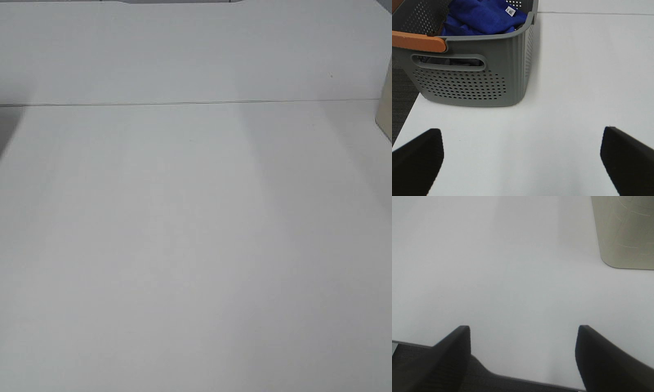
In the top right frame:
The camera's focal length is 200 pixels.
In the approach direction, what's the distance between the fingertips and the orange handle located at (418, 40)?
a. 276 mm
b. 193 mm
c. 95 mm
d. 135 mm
b
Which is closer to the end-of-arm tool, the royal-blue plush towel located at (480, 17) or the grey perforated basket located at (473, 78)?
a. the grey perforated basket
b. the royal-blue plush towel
a
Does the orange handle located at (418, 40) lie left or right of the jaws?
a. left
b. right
a
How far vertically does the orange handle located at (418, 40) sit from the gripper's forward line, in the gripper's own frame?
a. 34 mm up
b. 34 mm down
a
